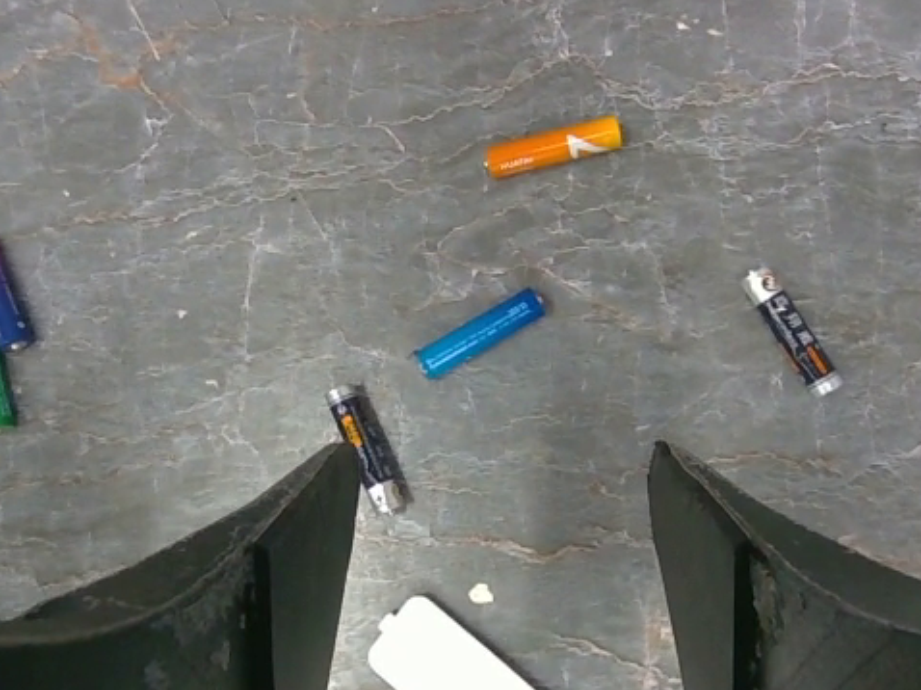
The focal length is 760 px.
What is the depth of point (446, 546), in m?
0.236
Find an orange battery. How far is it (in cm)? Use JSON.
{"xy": [584, 139], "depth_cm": 23.4}
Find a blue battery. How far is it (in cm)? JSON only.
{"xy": [521, 311], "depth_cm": 23.1}
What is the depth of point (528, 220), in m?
0.244
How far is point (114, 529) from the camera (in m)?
0.248
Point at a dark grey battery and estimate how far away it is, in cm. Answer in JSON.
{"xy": [370, 432], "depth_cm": 23.5}
